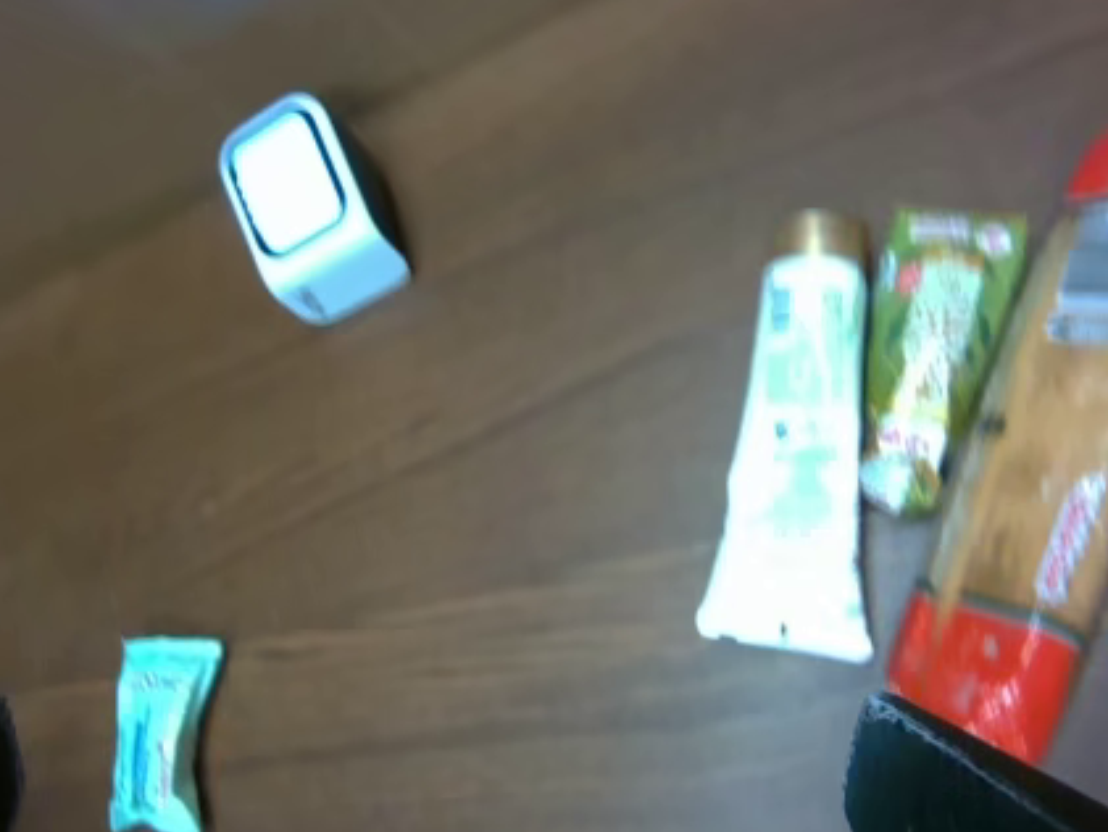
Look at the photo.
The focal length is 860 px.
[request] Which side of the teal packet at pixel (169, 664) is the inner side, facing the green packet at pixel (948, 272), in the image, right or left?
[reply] Right
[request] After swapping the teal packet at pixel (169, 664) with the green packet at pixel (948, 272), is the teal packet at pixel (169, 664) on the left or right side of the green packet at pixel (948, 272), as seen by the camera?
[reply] Right
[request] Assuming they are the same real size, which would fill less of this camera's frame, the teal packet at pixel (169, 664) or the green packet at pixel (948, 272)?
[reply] The teal packet
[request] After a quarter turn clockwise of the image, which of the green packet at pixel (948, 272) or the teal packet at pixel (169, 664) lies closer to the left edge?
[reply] The teal packet
